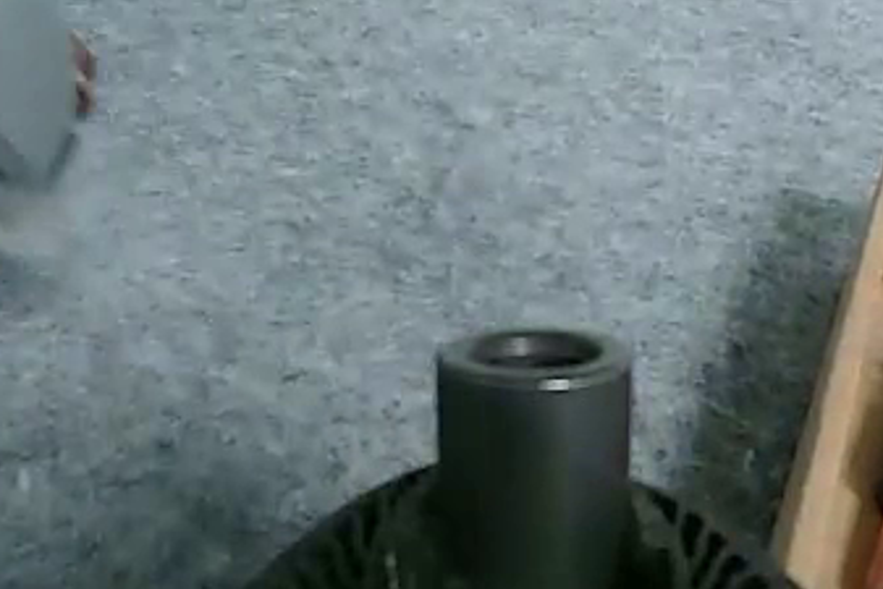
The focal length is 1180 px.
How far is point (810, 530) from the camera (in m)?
0.20
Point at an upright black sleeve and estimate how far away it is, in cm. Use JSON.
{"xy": [530, 490], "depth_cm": 11.2}
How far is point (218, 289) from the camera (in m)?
0.26
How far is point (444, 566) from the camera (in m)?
0.12
